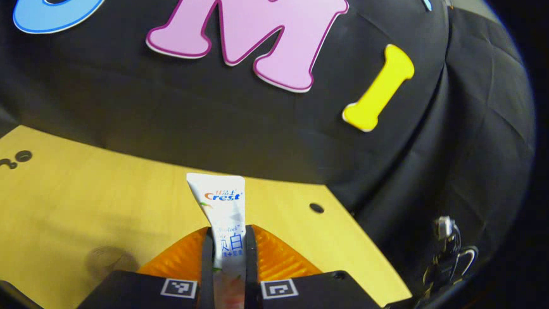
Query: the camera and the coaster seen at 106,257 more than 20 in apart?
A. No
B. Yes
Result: A. No
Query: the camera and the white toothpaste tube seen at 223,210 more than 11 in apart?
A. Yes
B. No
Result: B. No
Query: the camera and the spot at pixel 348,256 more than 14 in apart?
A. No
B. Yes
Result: B. Yes
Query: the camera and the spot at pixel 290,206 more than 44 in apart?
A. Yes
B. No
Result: B. No
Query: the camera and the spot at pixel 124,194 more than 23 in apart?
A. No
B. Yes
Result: A. No
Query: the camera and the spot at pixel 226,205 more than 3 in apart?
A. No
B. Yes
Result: B. Yes
